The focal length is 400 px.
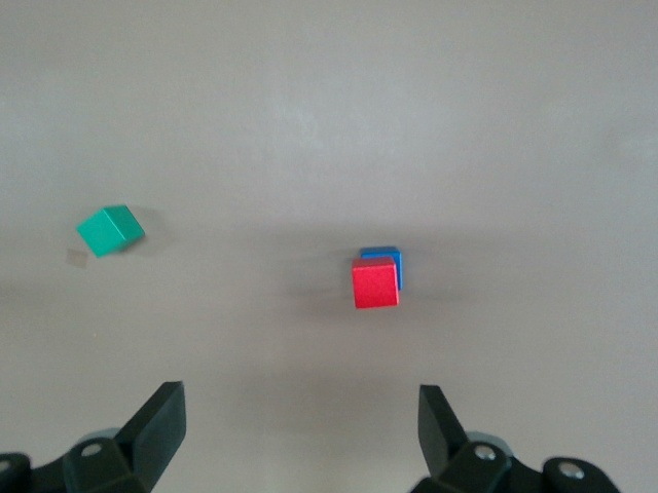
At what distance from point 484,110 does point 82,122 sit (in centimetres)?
52.8

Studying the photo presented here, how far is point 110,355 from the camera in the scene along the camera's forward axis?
0.590m

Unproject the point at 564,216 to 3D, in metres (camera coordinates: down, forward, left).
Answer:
(-0.042, 0.520, -0.307)

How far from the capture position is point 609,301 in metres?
0.538

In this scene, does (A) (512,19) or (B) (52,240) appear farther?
(B) (52,240)

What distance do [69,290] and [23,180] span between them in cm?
16.5

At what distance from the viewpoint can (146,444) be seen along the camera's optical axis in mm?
118

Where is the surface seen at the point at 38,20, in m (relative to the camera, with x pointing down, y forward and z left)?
(-0.294, 0.508, 0.377)

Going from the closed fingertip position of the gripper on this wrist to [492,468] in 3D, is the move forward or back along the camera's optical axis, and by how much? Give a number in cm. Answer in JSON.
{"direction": "back", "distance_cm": 6.5}

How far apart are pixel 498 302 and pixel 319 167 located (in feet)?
1.002

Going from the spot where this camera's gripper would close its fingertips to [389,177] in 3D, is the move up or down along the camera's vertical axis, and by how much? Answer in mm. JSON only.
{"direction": "up", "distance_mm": 153}

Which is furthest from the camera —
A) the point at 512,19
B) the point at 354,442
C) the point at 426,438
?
the point at 354,442

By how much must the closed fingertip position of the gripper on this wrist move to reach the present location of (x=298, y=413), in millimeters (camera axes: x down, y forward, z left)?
(187, 428, 39)

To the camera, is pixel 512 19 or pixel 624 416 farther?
pixel 624 416

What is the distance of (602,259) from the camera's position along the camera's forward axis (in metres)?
0.528

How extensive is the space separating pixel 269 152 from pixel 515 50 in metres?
0.332

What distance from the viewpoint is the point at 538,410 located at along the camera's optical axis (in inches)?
22.52

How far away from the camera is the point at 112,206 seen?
1.700ft

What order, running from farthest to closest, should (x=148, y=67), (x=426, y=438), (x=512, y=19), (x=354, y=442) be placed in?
(x=354, y=442), (x=148, y=67), (x=512, y=19), (x=426, y=438)

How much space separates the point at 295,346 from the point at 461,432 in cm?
47.5

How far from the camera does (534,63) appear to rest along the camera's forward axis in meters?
0.488

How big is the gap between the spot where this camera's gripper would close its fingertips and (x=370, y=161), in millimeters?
400

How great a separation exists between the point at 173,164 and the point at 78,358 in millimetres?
332

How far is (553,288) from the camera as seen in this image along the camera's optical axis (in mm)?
538

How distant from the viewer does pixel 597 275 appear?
0.532 metres

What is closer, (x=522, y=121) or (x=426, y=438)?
(x=426, y=438)

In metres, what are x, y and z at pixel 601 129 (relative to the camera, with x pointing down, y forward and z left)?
(-0.150, 0.498, -0.342)
